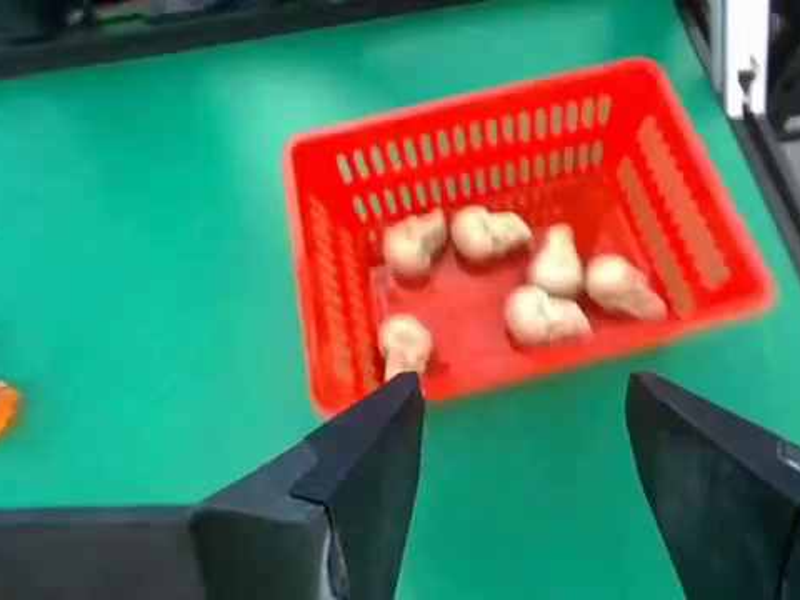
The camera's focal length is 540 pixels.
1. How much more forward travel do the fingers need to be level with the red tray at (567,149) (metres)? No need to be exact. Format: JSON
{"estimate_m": 0.15}
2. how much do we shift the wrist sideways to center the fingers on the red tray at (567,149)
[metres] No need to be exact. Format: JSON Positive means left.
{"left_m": -0.03}
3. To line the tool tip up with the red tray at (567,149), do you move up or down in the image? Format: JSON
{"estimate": "up"}
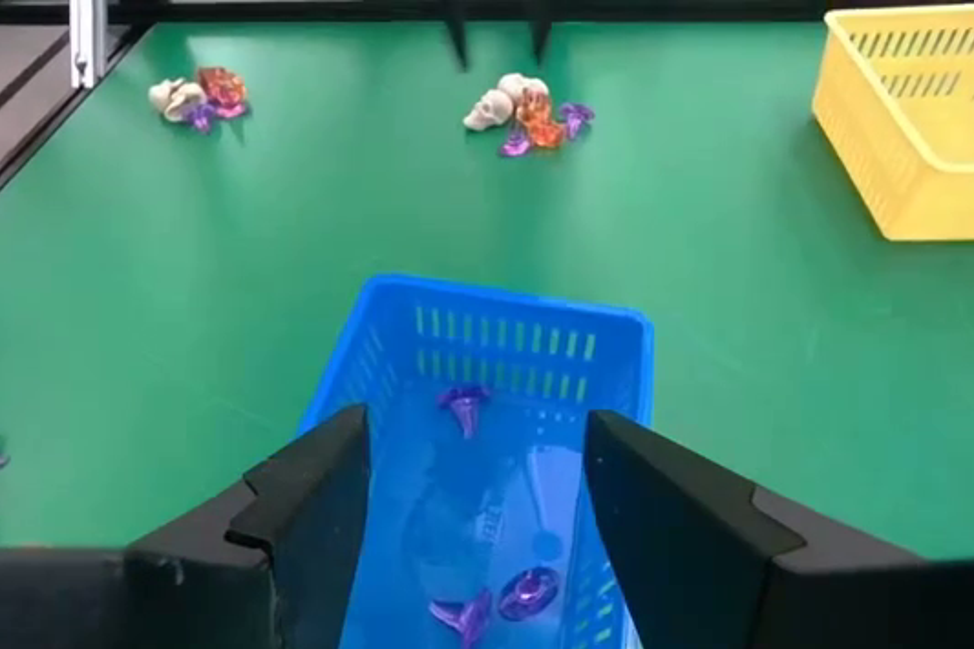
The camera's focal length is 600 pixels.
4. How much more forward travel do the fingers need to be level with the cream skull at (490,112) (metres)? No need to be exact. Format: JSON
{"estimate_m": 0.32}
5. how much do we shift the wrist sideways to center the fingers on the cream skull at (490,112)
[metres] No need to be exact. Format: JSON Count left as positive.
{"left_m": -0.03}
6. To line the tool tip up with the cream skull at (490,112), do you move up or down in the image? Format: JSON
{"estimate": "up"}
